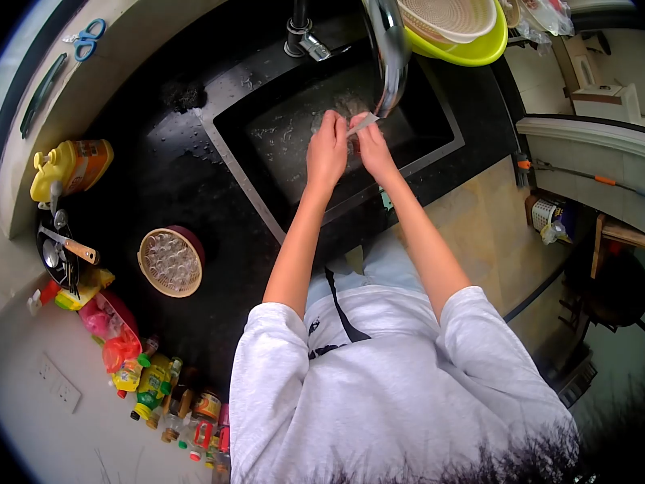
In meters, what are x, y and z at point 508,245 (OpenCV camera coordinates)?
(1.490, 0.034, 1.589)

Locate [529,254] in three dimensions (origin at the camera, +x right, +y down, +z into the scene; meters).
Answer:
(1.838, 0.115, 1.652)

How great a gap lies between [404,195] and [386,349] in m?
0.246

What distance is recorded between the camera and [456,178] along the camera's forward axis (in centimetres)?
52.6

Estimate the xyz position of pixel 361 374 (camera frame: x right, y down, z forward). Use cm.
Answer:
(5.2, 18.1, 30.3)

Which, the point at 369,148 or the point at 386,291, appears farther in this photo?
the point at 386,291

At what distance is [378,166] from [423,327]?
0.319 metres

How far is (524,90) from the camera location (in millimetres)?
1002

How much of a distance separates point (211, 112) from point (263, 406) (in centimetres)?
51.5

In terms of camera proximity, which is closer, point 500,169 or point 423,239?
point 423,239

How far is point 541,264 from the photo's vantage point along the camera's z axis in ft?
5.634

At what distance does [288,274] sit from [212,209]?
0.262 meters

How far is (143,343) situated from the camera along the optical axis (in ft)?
1.886

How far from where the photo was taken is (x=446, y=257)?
356mm

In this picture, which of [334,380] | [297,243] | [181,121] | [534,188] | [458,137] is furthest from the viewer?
[534,188]

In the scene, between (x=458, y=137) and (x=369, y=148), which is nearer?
(x=369, y=148)

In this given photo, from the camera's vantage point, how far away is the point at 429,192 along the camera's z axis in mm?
540

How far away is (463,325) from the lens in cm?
28.8

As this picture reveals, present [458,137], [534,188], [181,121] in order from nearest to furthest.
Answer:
[181,121], [458,137], [534,188]

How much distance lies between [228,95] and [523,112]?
1807 millimetres

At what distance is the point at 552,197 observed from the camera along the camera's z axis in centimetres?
119.7

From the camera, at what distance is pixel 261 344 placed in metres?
0.318

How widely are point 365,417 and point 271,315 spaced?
0.183 metres
